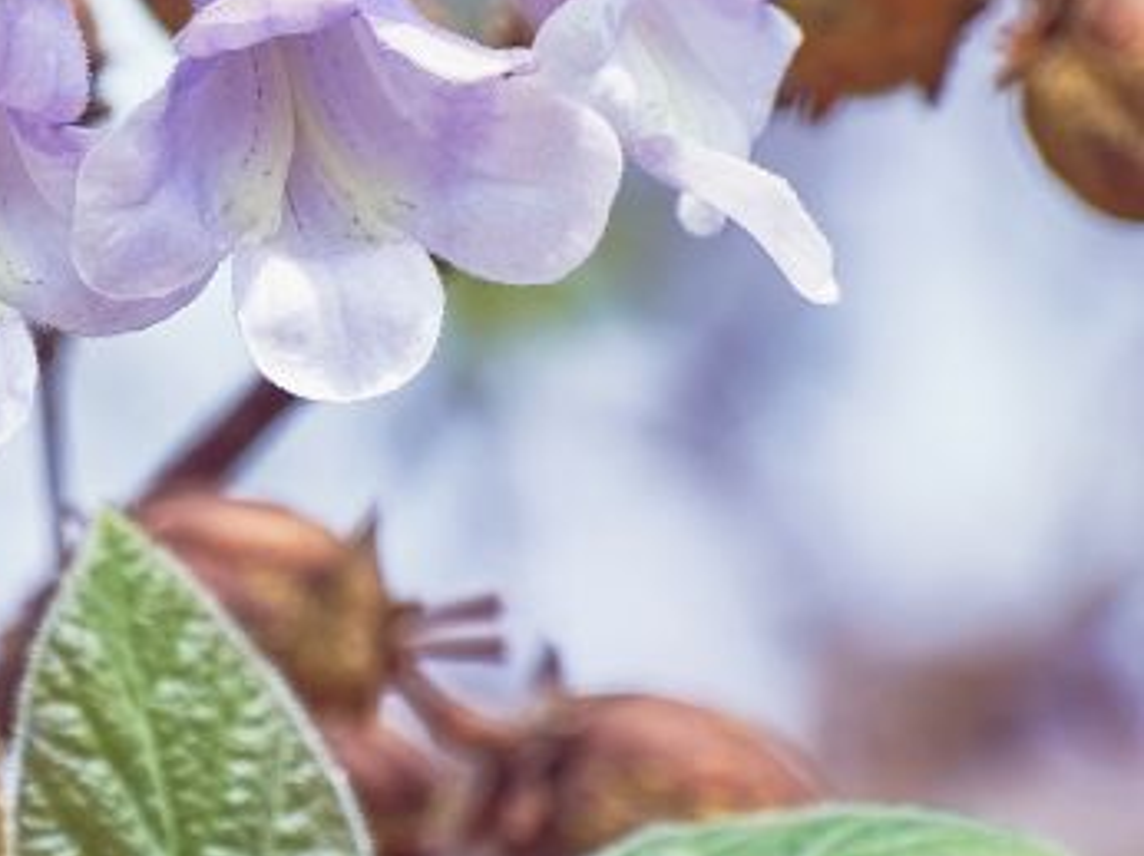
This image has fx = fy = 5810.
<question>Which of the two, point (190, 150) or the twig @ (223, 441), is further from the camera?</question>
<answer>The twig @ (223, 441).</answer>
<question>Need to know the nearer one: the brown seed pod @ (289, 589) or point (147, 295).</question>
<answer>Point (147, 295).</answer>
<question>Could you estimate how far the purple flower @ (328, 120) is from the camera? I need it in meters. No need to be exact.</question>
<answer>~0.45 m.</answer>
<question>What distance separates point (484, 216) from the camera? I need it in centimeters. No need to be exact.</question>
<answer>~44 cm.</answer>
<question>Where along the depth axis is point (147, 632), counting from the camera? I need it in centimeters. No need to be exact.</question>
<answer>~47 cm.</answer>
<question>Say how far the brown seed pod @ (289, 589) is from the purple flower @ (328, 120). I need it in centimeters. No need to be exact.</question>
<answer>~11 cm.</answer>
